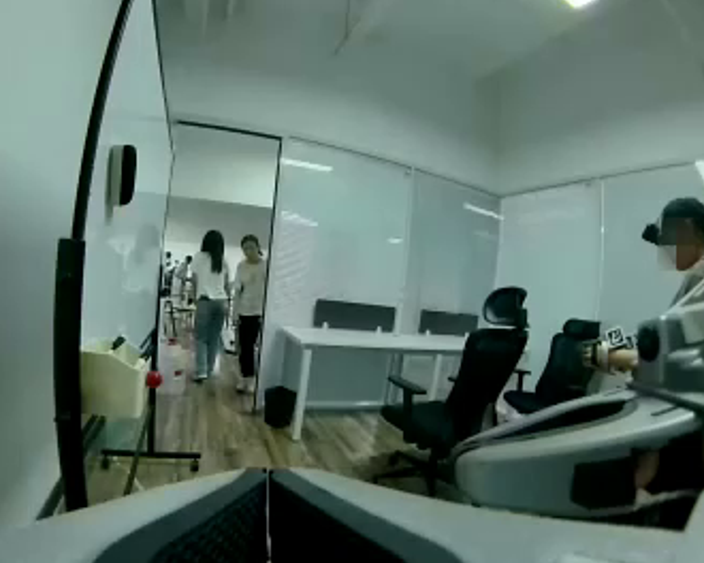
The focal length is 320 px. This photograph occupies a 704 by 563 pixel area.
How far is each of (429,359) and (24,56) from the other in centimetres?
334.6

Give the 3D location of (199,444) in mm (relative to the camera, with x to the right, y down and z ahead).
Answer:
(-990, 1108, 1826)

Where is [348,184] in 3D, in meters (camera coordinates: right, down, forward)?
(-0.011, -0.868, 2.886)

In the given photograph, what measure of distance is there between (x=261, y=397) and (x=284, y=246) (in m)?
1.312

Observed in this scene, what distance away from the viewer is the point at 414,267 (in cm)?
321.9

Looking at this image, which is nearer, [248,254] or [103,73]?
[103,73]

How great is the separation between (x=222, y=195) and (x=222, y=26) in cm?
154.5

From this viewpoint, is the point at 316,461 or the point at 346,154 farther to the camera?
the point at 346,154

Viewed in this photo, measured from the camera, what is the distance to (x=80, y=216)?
0.348 metres

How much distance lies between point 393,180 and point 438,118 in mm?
953

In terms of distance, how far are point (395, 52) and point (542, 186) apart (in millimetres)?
2026

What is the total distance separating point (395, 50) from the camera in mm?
3085

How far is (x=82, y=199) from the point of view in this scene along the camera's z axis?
13.76 inches

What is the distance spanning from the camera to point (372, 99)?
9.743ft

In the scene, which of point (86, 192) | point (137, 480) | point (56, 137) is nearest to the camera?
point (56, 137)

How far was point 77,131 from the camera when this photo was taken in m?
0.315

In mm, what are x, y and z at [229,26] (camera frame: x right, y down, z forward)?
(-939, -2299, 2346)

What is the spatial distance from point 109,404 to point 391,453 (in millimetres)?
2253

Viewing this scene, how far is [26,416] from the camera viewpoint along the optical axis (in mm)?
230

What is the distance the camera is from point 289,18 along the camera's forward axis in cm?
257.8

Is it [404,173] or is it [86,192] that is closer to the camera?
[86,192]

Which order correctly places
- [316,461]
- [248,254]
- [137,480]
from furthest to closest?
[248,254] > [316,461] > [137,480]

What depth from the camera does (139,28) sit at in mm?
455
